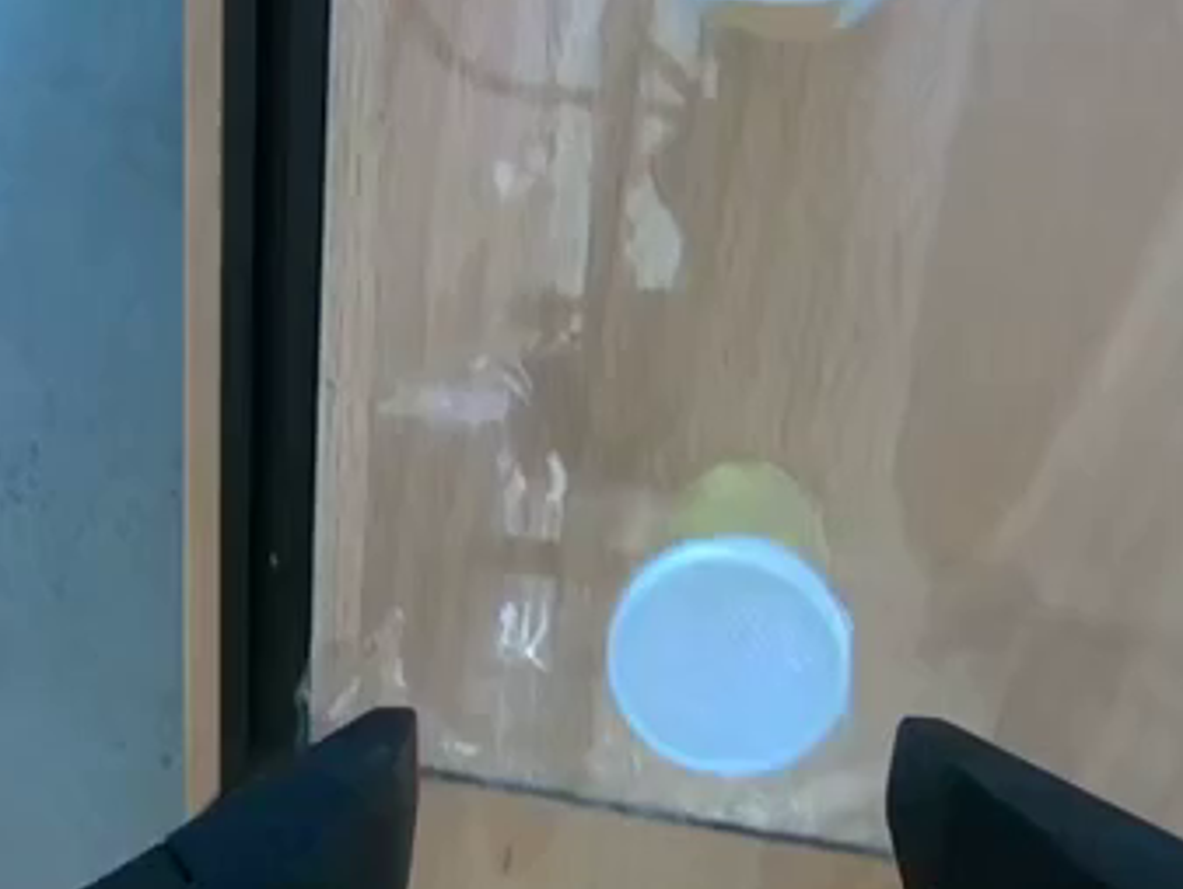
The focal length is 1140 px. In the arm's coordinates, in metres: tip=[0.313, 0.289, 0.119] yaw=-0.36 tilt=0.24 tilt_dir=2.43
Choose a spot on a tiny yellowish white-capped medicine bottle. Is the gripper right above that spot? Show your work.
Tiny yellowish white-capped medicine bottle: at (729, 642)
Going straight down, the gripper lands at: (678, 713)
Offset right in the image ~ 0.005 m
Offset up in the image ~ 0.008 m
Image right, in the arm's axes = (cos(yaw), sin(yaw)) = (cos(-0.36), sin(-0.36)) = (0.936, -0.352)
Image up, in the arm's axes = (-sin(yaw), cos(yaw)) = (0.352, 0.936)
Move = offset right * image right + offset up * image up = 0.005 * (0.936, -0.352) + 0.008 * (0.352, 0.936) = (0.007, 0.006) m
New position = tip + move = (0.313, 0.289) + (0.007, 0.006) = (0.320, 0.295) m
Distance to move = sqrt(0.007**2 + 0.006**2) = 0.009 m
Lined up (within 0.02 m)? 0.009 < 0.02, so yes
